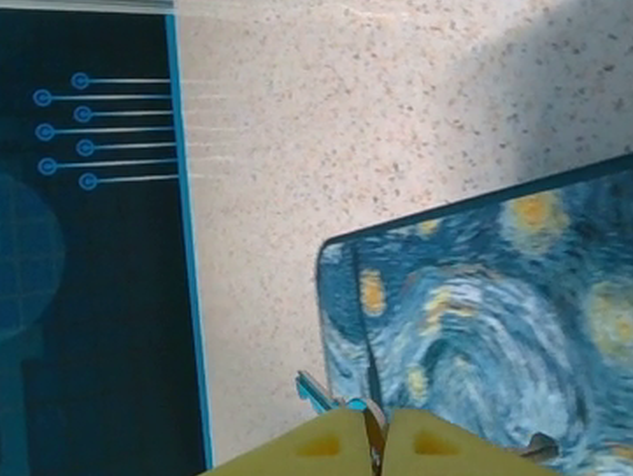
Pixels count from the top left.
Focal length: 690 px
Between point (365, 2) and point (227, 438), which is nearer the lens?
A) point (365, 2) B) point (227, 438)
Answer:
A
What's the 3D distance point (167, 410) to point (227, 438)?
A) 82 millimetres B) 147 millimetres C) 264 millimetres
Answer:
B
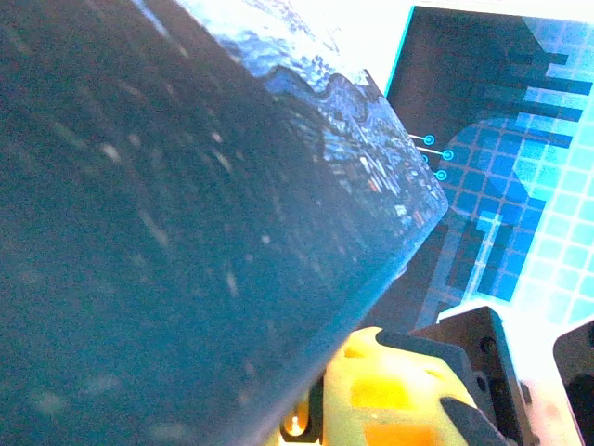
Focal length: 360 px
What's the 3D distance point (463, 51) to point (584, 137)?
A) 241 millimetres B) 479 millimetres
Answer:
A
